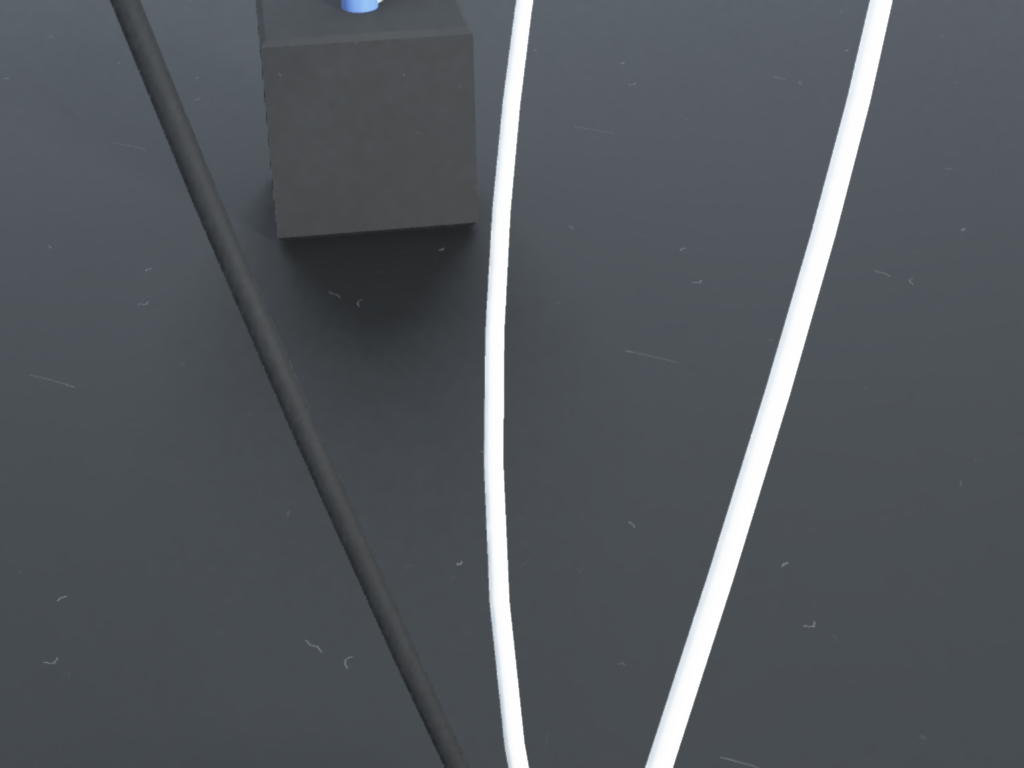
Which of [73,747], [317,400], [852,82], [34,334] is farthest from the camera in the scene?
[34,334]

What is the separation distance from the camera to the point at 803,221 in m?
0.615

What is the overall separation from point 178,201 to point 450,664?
0.282 meters

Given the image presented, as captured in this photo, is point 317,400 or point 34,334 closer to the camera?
point 317,400

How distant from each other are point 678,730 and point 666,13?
57.1 cm

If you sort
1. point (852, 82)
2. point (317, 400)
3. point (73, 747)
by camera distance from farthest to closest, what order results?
point (317, 400) → point (73, 747) → point (852, 82)

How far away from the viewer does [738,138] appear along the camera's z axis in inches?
26.78

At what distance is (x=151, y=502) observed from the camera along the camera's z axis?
47.1 centimetres

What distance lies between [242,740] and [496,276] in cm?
14.0

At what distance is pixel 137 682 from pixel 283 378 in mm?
213

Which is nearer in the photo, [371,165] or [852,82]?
[852,82]

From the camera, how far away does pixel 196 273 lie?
0.587m

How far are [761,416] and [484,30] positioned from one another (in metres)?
0.521

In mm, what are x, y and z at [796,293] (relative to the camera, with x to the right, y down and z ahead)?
(50, -16, 309)

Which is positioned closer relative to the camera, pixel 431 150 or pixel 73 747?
pixel 73 747

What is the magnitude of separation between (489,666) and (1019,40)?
478mm

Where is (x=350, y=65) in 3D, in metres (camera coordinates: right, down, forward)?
(-0.053, -0.105, 0.578)

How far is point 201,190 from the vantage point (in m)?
0.208

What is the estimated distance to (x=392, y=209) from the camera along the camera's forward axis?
60.6cm

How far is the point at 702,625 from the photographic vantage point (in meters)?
0.290

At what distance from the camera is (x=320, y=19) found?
0.587 m

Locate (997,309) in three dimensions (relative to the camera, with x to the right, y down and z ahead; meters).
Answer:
(0.154, -0.024, 0.558)

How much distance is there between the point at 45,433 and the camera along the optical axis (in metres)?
0.501
